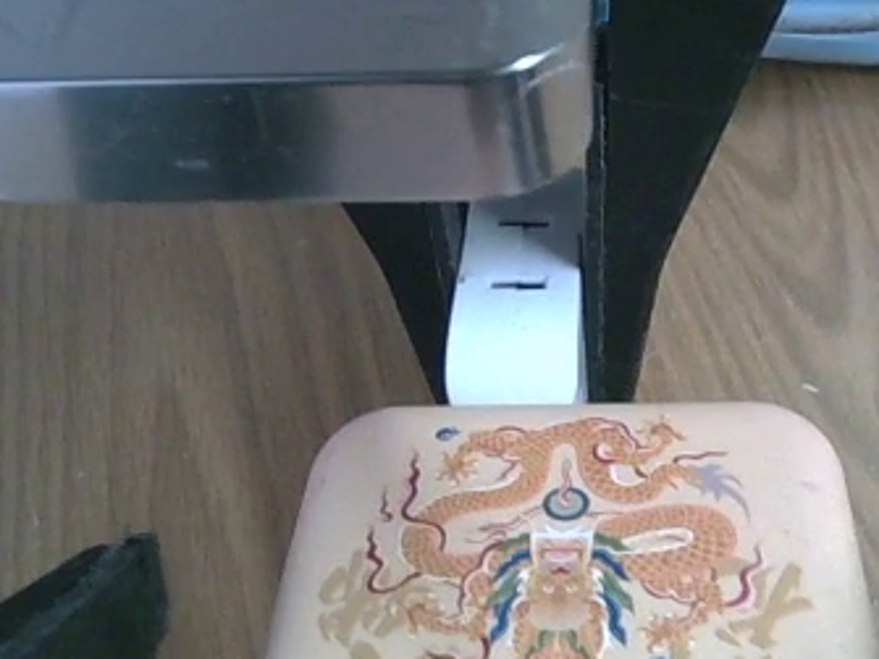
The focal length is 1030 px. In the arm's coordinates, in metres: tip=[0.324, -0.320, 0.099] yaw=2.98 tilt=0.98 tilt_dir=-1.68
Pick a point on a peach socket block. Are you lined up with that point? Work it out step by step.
Peach socket block: at (552, 647)
Spot straight below the gripper: (555, 606)
Offset right in the picture ≈ 0.000 m
Offset up in the picture ≈ -0.004 m
Picture right, in the arm's axes = (cos(yaw), sin(yaw)) = (cos(2.98), sin(2.98)) = (-0.987, 0.161)
Picture up, in the arm's axes = (-sin(yaw), cos(yaw)) = (-0.161, -0.987)
Move = offset right × picture right + offset up × picture up = 0.000 × (-0.987, 0.161) + (-0.004) × (-0.161, -0.987) = (0.001, 0.004) m
Goal = tip + move = (0.324, -0.320) + (0.001, 0.004) = (0.325, -0.316) m
Distance to move = √(0.001² + 0.004²) = 0.004 m
Lined up (within 0.02 m)? 0.004 < 0.02, so yes
